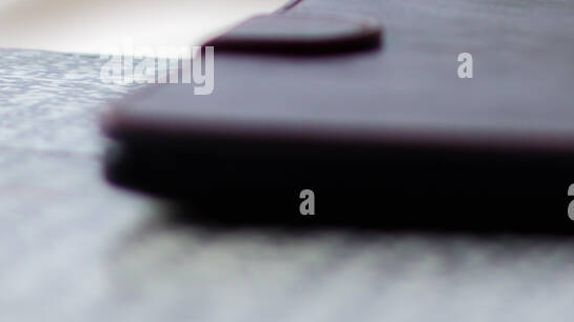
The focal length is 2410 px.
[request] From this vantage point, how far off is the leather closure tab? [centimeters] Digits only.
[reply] 39.5
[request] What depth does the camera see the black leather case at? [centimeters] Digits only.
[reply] 36.3
